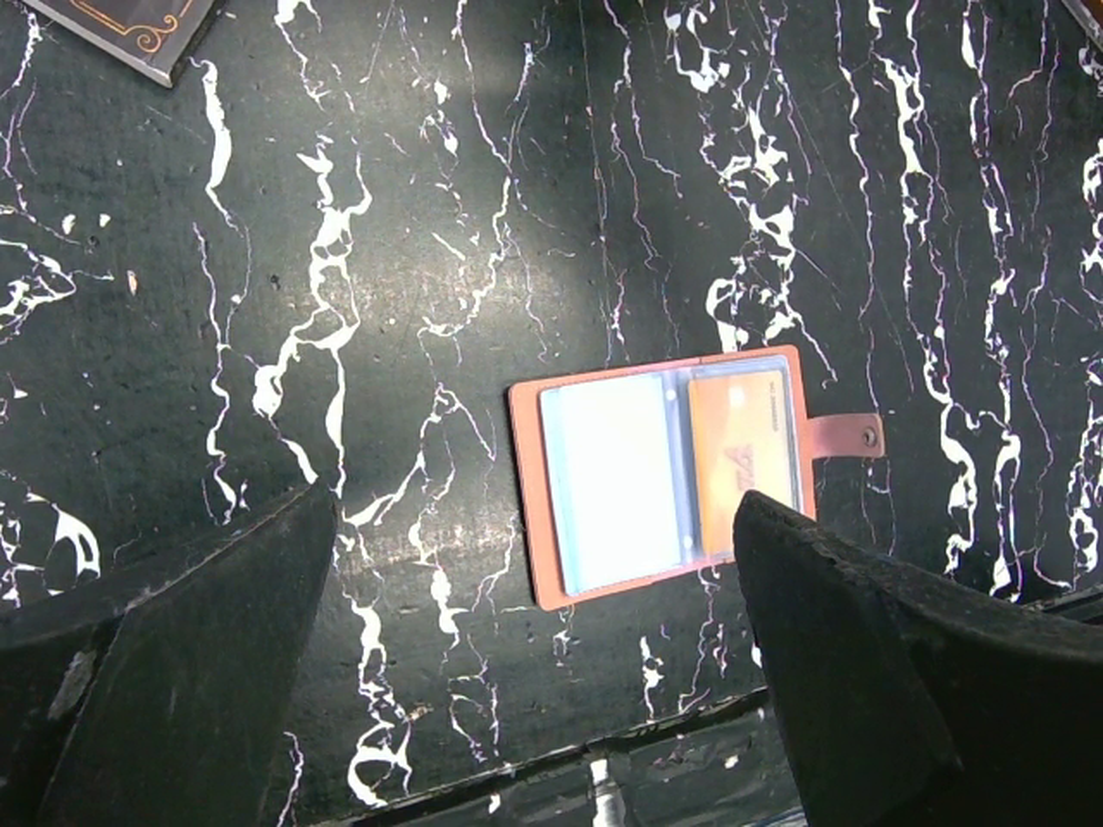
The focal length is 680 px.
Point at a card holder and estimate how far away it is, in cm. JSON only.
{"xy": [641, 457], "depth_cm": 31.9}
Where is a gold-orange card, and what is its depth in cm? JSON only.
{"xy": [736, 412], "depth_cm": 33.3}
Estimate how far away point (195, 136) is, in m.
0.26
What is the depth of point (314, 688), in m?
0.28
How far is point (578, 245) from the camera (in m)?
0.31
